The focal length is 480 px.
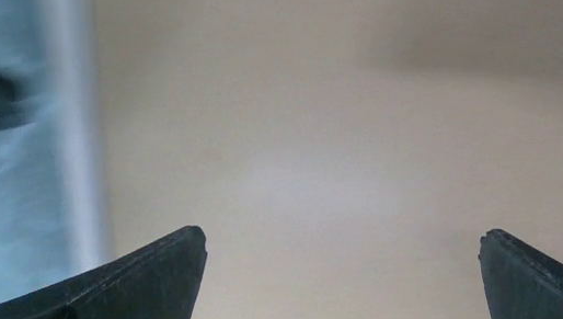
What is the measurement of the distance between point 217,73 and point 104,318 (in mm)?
191

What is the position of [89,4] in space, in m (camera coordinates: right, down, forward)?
(-0.108, -0.088, 0.296)

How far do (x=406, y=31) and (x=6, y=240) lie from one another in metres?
0.35

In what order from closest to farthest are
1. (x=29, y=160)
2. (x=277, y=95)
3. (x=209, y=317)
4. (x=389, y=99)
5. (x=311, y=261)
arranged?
(x=389, y=99), (x=277, y=95), (x=311, y=261), (x=209, y=317), (x=29, y=160)

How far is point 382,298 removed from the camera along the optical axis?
26.8 centimetres

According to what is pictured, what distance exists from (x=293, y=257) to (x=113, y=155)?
0.13 m

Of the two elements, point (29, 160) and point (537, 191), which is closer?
point (537, 191)

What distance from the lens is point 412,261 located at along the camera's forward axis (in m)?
0.25

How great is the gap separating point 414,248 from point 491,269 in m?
0.12

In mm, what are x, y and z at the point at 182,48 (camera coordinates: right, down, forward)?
(-53, -61, 277)

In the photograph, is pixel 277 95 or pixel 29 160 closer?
pixel 277 95

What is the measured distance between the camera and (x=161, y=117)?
298 millimetres

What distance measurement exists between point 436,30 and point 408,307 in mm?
153

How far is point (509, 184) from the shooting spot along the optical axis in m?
0.22

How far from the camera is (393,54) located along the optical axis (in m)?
0.22

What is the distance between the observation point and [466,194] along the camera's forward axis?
0.23 metres

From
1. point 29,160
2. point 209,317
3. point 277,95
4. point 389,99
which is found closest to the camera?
point 389,99

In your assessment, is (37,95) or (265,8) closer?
(265,8)

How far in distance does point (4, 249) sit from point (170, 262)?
33.9 cm

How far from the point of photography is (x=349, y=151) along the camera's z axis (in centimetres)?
25.0

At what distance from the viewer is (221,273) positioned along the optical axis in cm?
31.6

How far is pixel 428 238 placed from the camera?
0.801 ft

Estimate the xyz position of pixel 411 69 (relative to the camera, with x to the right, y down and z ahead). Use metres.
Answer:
(0.062, -0.043, 0.223)
